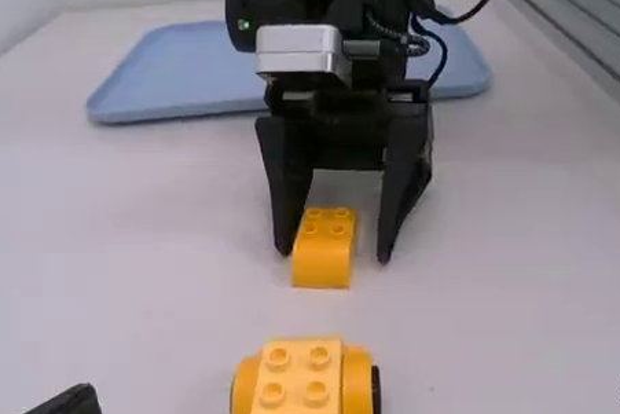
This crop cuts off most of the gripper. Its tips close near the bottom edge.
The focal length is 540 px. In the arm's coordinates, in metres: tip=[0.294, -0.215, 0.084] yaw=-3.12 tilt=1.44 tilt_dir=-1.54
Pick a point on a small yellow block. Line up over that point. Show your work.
Small yellow block: pixel (325, 240)
Where the gripper would land: below the picture
Gap right in the picture ≈ -0.031 m
Gap up in the picture ≈ 0.180 m
Picture right, in the arm's axes = (cos(yaw), sin(yaw)) = (cos(-3.12), sin(-3.12)) = (-1.000, -0.022)
Picture up, in the arm's axes = (-sin(yaw), cos(yaw)) = (0.022, -1.000)
Move = gap right × picture right + gap up × picture up = -0.031 × (-1.000, -0.022) + 0.180 × (0.022, -1.000) = (0.035, -0.179) m
Goal = tip + move = (0.294, -0.215) + (0.035, -0.179) = (0.329, -0.394) m
Length of the move = √(0.035² + (-0.179)²) = 0.182 m
Lined up before the move (within 0.02 m)? 0.182 ≥ 0.02, so no
